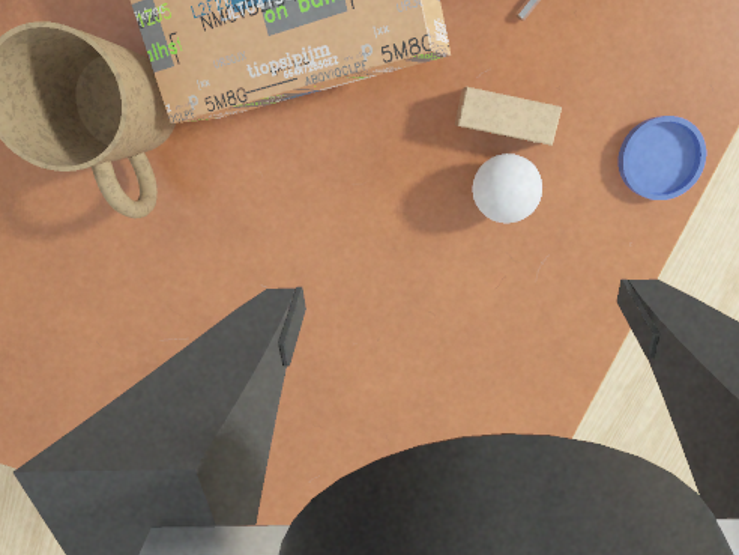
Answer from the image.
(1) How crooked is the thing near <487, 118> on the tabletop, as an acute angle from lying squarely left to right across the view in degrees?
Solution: 10
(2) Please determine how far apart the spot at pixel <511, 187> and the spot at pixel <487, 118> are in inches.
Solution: 1.8
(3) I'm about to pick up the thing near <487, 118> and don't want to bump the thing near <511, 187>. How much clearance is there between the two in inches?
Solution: 0.4
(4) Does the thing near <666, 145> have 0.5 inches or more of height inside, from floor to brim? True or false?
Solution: false
